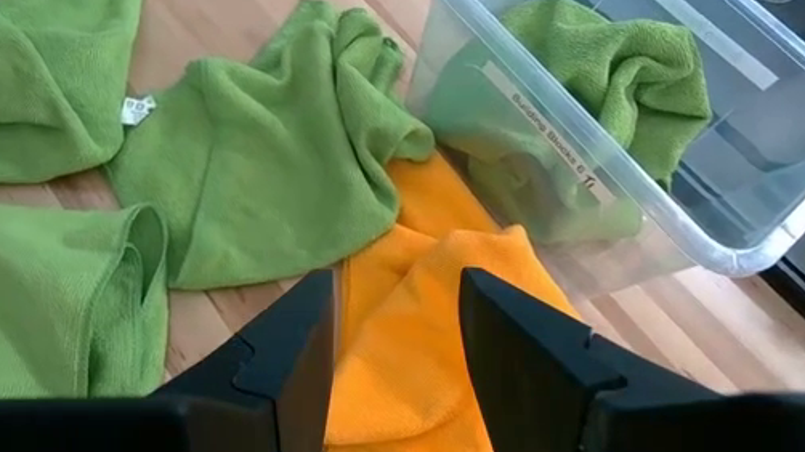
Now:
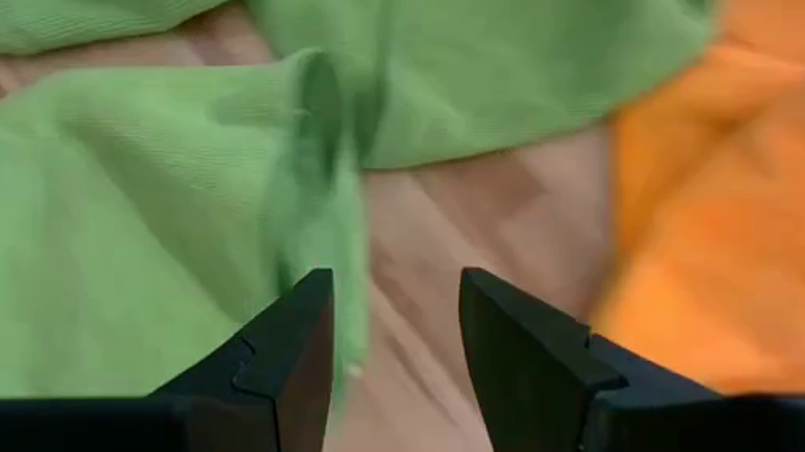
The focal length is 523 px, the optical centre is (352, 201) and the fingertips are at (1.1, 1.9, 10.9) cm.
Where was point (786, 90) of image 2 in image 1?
[427, 252]
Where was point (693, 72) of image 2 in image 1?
[385, 239]
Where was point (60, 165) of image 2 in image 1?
out of view
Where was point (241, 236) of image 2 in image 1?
[67, 326]
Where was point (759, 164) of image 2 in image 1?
[414, 294]
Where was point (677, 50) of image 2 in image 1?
[378, 224]
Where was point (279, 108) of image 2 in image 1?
[113, 240]
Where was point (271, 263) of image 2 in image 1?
[87, 348]
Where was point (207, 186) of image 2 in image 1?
[48, 290]
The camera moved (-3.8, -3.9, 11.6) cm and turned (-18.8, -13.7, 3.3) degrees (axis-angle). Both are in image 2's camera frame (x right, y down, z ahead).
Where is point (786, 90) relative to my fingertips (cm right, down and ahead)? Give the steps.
In image 1: (427, 252)
Lens distortion: small
Corrected for the turn = (427, 252) rotated by (18.8, 13.7, -3.3) degrees = (564, 66)
Parallax in x = 564 - 786 = -222 px
Pixels from centre = 564 - 352 = 212 px
Depth = (focal length * move right - pixels from centre * move ahead) / parallax = (523 * (-3.8) - 212 * 11.6) / (-222) = (-1987.4 - 2459.2) / (-222) = -4446.6 / (-222) = 20.0 cm
Right of the camera ≈ 16.8 cm
Down from the camera ≈ -4.3 cm
From the fingertips = (right, down, depth) - fingertips = (16.8, -4.3, 20.0) - (1.1, 1.9, 10.9) = (15.7, -6.2, 9.1) cm
Between the fingers? no
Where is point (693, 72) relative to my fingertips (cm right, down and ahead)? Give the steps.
In image 1: (385, 239)
Lens distortion: small
Corrected for the turn = (385, 239) rotated by (18.8, 13.7, -3.3) degrees = (516, 55)
Parallax in x = 516 - 693 = -177 px
Pixels from centre = 516 - 352 = 164 px
Depth = (focal length * move right - pixels from centre * move ahead) / parallax = (523 * (-3.8) - 164 * 11.6) / (-177) = (-1987.4 - 1902.4) / (-177) = -3889.8 / (-177) = 22.0 cm
Right of the camera ≈ 14.5 cm
Down from the camera ≈ -5.5 cm
From the fingertips = (right, down, depth) - fingertips = (14.5, -5.5, 22.0) - (1.1, 1.9, 10.9) = (13.4, -7.4, 11.1) cm
Between the fingers? no
